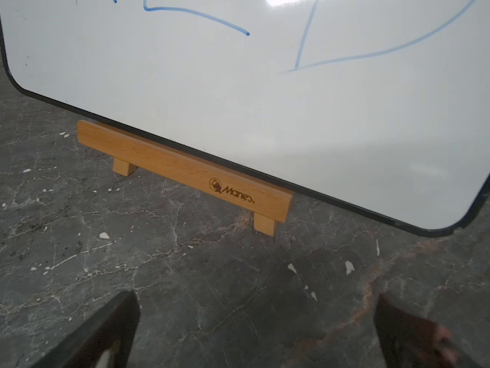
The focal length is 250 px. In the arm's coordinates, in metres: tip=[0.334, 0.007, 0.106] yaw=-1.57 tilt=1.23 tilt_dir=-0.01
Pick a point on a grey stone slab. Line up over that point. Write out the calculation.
Grey stone slab: at (240, 318)
Where the gripper would land: (256, 351)
Gap right in the image ≈ -0.012 m
Gap up in the image ≈ 0.018 m
Image right, in the arm's axes = (cos(yaw), sin(yaw)) = (cos(-1.57), sin(-1.57)) = (0.001, -1.000)
Image up, in the arm's axes = (-sin(yaw), cos(yaw)) = (1.000, 0.001)
Move = gap right · image right + gap up · image up = -0.012 · (0.001, -1.000) + 0.018 · (1.000, 0.001) = (0.018, 0.012) m
New position = tip + move = (0.334, 0.007) + (0.018, 0.012) = (0.352, 0.019) m
Distance to move = √(0.018² + 0.012²) = 0.022 m
Lined up before the move (within 0.02 m)? 0.022 ≥ 0.02, so no
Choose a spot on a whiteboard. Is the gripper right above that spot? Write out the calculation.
Whiteboard: at (349, 67)
Where the gripper would land: (256, 351)
Gap right in the image ≈ 0.049 m
Gap up in the image ≈ 0.109 m
Image right, in the arm's axes = (cos(yaw), sin(yaw)) = (cos(-1.57), sin(-1.57)) = (0.001, -1.000)
Image up, in the arm's axes = (-sin(yaw), cos(yaw)) = (1.000, 0.001)
Move = gap right · image right + gap up · image up = 0.049 · (0.001, -1.000) + 0.109 · (1.000, 0.001) = (0.109, -0.049) m
New position = tip + move = (0.334, 0.007) + (0.109, -0.049) = (0.443, -0.042) m
Distance to move = √(0.109² + (-0.049)²) = 0.120 m
Lined up (within 0.02 m)? 0.120 ≥ 0.02, so no
